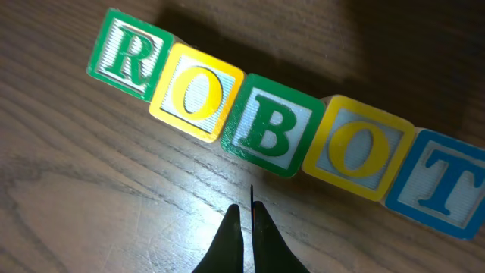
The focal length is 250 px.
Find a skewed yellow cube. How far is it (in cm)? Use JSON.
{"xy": [201, 80], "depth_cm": 9.2}
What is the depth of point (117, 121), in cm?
13.1
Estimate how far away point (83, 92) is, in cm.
13.3
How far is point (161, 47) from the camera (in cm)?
9.2
